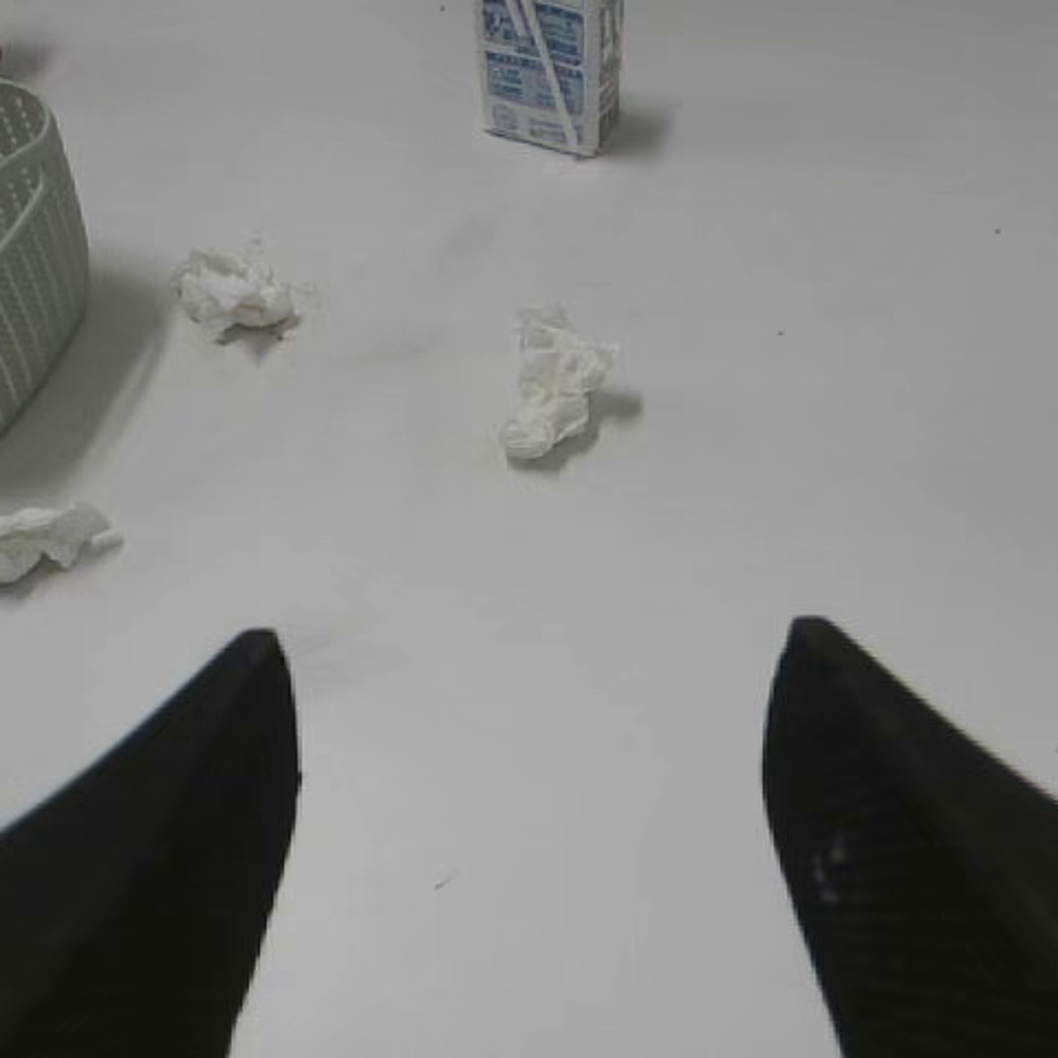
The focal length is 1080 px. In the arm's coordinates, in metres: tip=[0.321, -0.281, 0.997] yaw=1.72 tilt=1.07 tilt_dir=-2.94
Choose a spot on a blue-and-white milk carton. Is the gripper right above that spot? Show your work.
Blue-and-white milk carton: at (554, 73)
Where the gripper would land: (602, 1052)
Offset right in the picture ≈ 0.001 m
Offset up in the picture ≈ 0.388 m
Picture right, in the arm's axes = (cos(yaw), sin(yaw)) = (cos(1.72), sin(1.72)) = (-0.149, 0.989)
Picture up, in the arm's axes = (-sin(yaw), cos(yaw)) = (-0.989, -0.149)
Move = offset right × picture right + offset up × picture up = 0.001 × (-0.149, 0.989) + 0.388 × (-0.989, -0.149) = (-0.384, -0.057) m
Goal = tip + move = (0.321, -0.281) + (-0.384, -0.057) = (-0.063, -0.338) m
Distance to move = √((-0.384)² + (-0.057)²) = 0.388 m
Lined up (within 0.02 m)? 0.388 ≥ 0.02, so no
